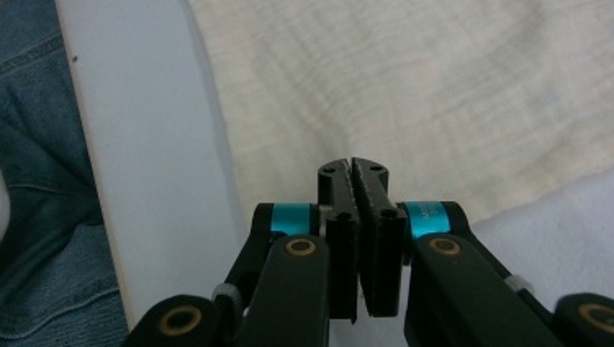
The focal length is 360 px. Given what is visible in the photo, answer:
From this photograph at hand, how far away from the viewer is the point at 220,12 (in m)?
0.163

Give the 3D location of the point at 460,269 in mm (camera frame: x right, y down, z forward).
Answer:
(27, 17, 62)

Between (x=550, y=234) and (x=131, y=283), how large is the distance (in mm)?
135

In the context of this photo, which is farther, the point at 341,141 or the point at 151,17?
the point at 151,17

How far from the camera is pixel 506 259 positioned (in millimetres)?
106

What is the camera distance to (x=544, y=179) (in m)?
0.115

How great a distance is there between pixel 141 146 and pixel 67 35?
80 millimetres

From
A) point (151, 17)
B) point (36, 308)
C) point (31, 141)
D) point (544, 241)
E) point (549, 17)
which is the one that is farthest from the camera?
point (31, 141)

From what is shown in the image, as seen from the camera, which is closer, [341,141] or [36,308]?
[341,141]

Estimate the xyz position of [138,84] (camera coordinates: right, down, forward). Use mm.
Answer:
(-72, -38, 152)

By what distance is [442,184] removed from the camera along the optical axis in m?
0.118

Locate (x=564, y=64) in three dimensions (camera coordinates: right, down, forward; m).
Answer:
(0.097, -0.041, 0.131)

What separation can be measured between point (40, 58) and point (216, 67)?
8.16 inches

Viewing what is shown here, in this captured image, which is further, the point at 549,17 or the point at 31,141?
the point at 31,141

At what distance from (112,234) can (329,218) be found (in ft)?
0.294

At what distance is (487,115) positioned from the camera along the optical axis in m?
0.127

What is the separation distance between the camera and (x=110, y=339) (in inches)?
7.03

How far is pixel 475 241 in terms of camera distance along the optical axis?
0.075 meters

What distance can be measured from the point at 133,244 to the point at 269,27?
0.104m

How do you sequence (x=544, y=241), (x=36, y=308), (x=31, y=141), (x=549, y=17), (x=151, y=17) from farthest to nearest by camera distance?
(x=31, y=141) → (x=36, y=308) → (x=151, y=17) → (x=549, y=17) → (x=544, y=241)

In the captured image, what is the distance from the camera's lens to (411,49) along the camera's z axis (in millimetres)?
142

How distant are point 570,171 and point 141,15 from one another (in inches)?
7.41

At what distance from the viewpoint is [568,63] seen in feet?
0.431
